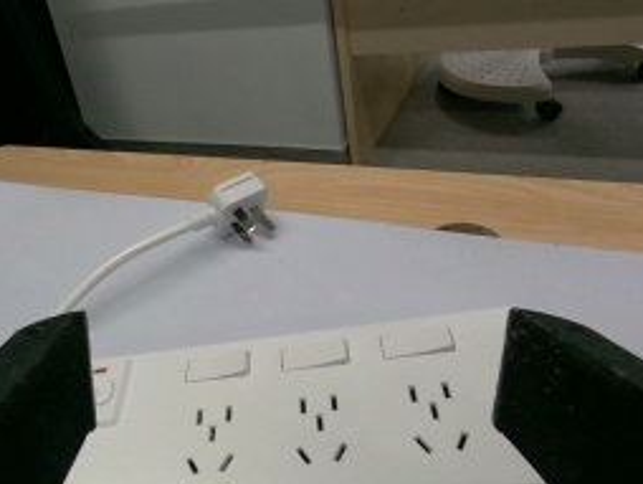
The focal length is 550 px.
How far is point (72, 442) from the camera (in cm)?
8.9
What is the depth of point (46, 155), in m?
0.59
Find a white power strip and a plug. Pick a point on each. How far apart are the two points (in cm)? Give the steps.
White power strip: at (302, 437), depth ~ 21.4 cm
Plug: at (239, 196), depth ~ 34.1 cm
Offset in the image plane ~ 12.1 cm
Depth offset = 34.1 - 21.4 = 12.7 cm
Total distance = sqrt(offset in the image plane**2 + depth offset**2) = sqrt(12.1**2 + 12.7**2) = 17.5 cm
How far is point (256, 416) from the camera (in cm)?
22.6
